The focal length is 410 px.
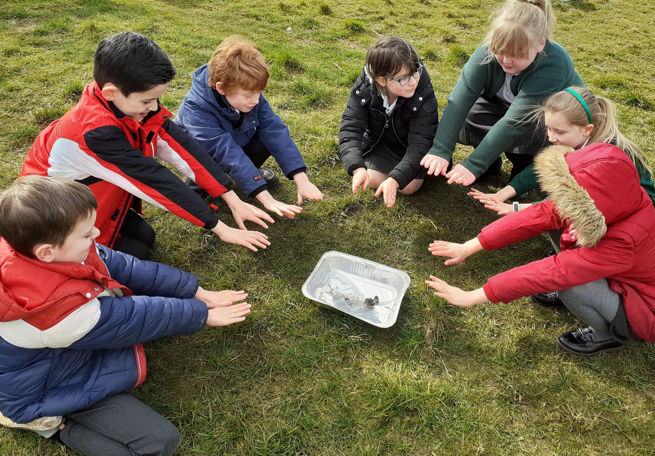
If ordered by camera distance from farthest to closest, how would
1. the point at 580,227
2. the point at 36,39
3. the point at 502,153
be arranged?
1. the point at 36,39
2. the point at 502,153
3. the point at 580,227

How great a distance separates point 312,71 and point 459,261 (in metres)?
3.24

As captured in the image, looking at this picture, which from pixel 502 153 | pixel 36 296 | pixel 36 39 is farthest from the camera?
pixel 36 39

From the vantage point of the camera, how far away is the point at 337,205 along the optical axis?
3152 millimetres

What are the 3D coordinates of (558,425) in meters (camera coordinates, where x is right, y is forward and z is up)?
(1.11, 1.98, -0.95)

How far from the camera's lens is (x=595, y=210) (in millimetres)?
1812

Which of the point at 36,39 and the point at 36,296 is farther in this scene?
the point at 36,39

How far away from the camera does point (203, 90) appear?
9.09 feet

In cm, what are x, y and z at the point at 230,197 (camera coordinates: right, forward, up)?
(-64, 270, 20)

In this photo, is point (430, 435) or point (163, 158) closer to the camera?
point (430, 435)

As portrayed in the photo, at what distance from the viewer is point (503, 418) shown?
200 cm

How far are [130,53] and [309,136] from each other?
1.93 meters

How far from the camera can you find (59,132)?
2117 millimetres

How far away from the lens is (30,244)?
1564 mm

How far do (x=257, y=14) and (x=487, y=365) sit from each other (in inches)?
241

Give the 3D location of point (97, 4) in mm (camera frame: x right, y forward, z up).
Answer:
(-3425, 6129, 3325)

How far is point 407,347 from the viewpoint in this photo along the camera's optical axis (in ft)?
7.43

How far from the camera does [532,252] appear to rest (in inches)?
112

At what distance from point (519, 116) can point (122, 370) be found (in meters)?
2.77

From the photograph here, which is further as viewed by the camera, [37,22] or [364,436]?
[37,22]

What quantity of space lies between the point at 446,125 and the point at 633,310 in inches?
65.6

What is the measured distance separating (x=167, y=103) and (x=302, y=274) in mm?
2535

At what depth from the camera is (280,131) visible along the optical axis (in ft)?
10.0
